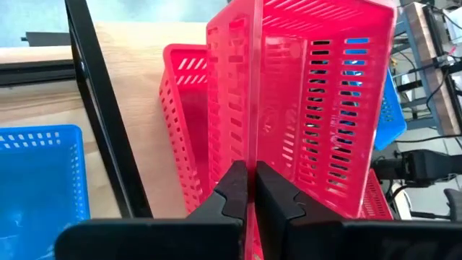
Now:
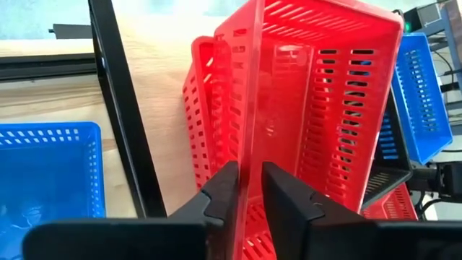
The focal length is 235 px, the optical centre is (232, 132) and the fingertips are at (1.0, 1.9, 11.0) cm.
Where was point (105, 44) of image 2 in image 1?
[85, 49]
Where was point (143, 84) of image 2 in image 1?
[122, 86]
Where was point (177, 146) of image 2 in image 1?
[157, 142]
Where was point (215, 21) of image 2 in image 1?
[188, 27]
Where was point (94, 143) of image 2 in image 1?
[75, 145]
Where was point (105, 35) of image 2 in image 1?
[83, 40]
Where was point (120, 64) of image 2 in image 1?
[99, 67]
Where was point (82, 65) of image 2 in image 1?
[60, 71]
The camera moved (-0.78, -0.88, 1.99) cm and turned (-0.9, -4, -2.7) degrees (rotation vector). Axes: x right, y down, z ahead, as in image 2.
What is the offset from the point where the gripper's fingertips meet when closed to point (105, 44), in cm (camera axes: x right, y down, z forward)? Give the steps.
Same point in image 1: (85, 49)
Lens distortion: small
With the camera's turn undone = (85, 49) rotated by (0.9, 4, 2.7) degrees = (110, 42)
Disparity in x = 110 - 105 = 5 px, too small to triangulate
Estimated depth ~ 13.4 cm
Right of the camera = (x - centre x) * depth / focal length = (105 - 232) * 13.4 / 235 = -7.2 cm
Down from the camera = (y - centre y) * depth / focal length = (44 - 132) * 13.4 / 235 = -5.0 cm
From the fingertips = (right, down, depth) - fingertips = (-7.2, -5.0, 13.4) - (1.0, 1.9, 11.0) = (-8.2, -6.9, 2.4) cm
Would closing now pinch that exact spot? no
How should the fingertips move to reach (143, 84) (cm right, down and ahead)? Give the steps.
Same point in image 1: (122, 86)
Lens distortion: small
With the camera's turn undone = (122, 86) rotated by (0.9, 4, 2.7) degrees = (143, 79)
Disparity in y = 79 - 84 = -5 px, too small to triangulate
Estimated depth ~ 17.1 cm
Right of the camera = (x - centre x) * depth / focal length = (143 - 232) * 17.1 / 235 = -6.5 cm
Down from the camera = (y - centre y) * depth / focal length = (84 - 132) * 17.1 / 235 = -3.5 cm
From the fingertips = (right, down, depth) - fingertips = (-6.5, -3.5, 17.1) - (1.0, 1.9, 11.0) = (-7.5, -5.4, 6.1) cm
Would closing now pinch that exact spot? no
